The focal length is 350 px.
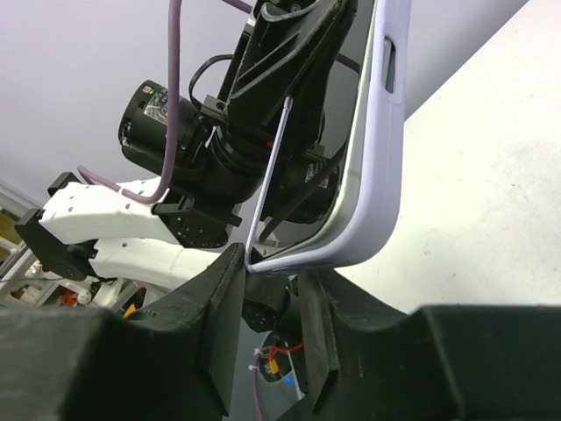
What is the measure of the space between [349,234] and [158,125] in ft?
0.717

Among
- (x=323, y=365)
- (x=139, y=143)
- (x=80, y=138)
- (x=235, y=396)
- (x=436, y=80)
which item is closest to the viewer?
(x=323, y=365)

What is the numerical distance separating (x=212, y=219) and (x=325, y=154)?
14.4 centimetres

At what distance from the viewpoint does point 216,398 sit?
0.077 m

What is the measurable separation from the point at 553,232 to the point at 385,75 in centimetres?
36.4

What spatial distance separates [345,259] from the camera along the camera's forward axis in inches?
3.55

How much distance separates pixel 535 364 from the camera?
3.1cm

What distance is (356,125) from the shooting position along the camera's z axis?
8.9 centimetres

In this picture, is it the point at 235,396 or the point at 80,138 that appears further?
the point at 80,138

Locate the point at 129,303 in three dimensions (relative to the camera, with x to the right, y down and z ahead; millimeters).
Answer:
(-560, 354, 1286)

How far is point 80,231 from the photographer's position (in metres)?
0.406

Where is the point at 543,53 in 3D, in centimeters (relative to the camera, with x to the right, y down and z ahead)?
(39.3, -23.2, 50.8)

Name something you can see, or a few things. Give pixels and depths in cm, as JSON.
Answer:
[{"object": "case", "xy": [381, 175], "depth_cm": 8.3}, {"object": "glossy screen", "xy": [324, 158], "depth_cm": 20.0}]

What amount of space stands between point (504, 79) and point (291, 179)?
0.507m

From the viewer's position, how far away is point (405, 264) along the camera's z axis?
1.517 ft

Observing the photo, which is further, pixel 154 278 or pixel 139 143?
pixel 154 278

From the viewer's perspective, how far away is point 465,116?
0.549 m

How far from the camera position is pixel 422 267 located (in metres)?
0.441
